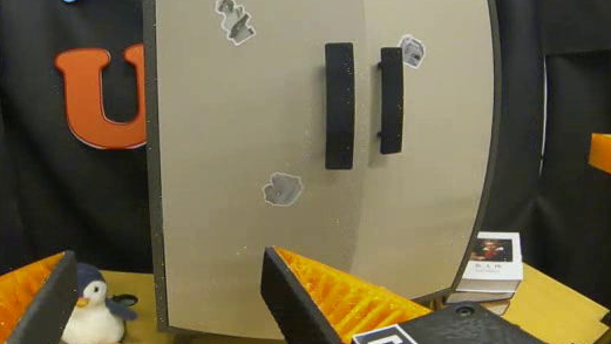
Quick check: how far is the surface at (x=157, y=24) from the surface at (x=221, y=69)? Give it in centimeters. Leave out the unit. 9.6
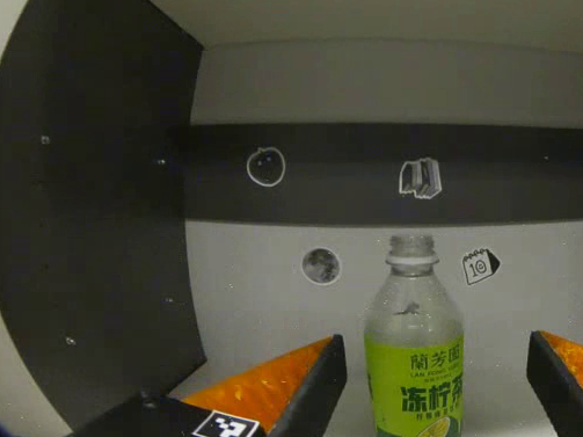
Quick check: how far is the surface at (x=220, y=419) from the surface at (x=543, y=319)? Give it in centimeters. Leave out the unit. 40.9
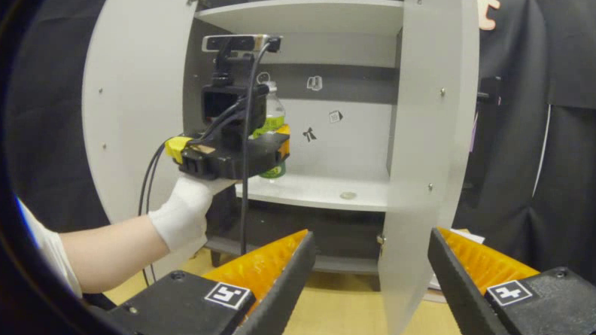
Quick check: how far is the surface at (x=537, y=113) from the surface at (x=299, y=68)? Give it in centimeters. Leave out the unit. 99.7
